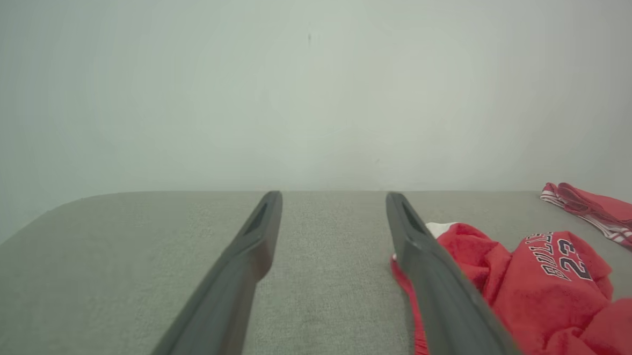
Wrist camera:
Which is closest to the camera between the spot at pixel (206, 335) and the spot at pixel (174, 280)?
Going with the spot at pixel (206, 335).

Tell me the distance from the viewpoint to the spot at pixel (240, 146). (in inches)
Around 22.4 in.

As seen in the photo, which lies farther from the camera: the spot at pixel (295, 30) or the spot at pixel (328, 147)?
The spot at pixel (328, 147), it's more distant.

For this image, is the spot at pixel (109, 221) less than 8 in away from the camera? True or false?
False

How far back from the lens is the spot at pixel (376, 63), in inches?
Its depth is about 21.3 in.

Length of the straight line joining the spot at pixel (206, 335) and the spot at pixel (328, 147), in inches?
roughly 21.8 in

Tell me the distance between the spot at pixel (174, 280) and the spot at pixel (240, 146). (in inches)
Around 14.3 in.

